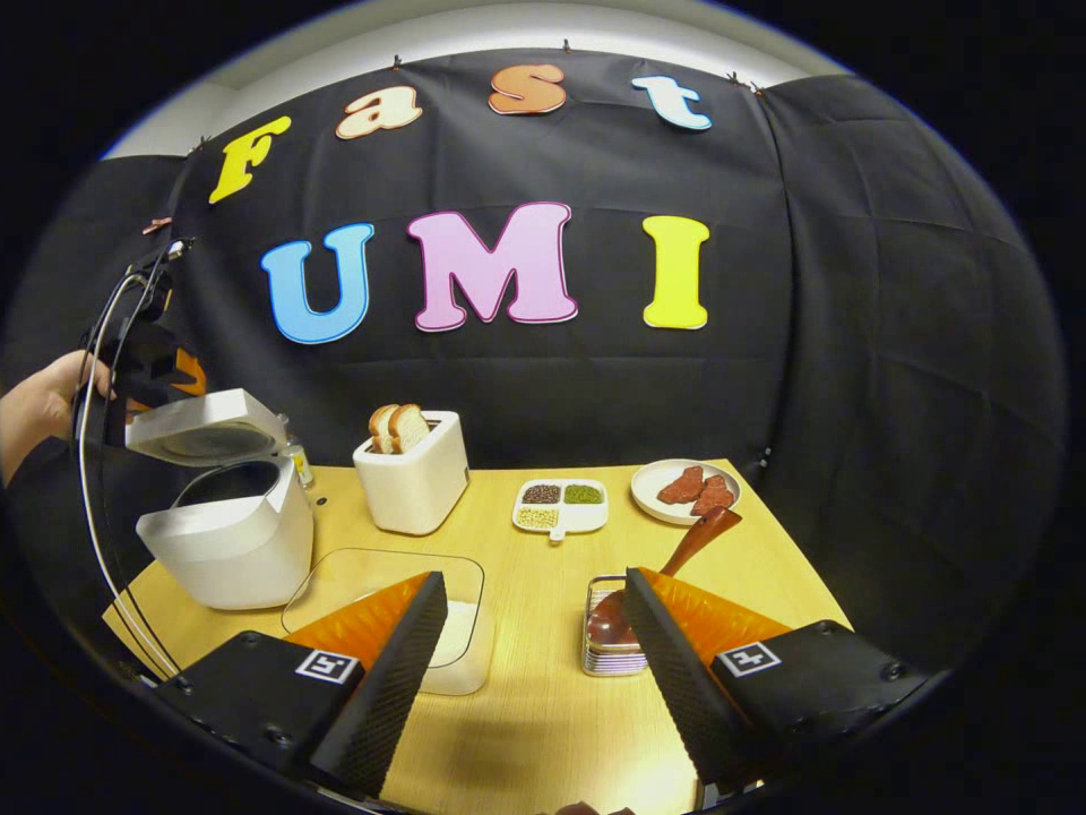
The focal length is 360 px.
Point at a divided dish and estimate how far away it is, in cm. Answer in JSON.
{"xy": [561, 506], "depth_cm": 60.1}
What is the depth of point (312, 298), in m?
0.713
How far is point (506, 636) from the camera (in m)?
0.344
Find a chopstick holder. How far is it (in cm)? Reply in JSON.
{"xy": [605, 651], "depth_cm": 25.8}
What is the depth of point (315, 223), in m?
0.648
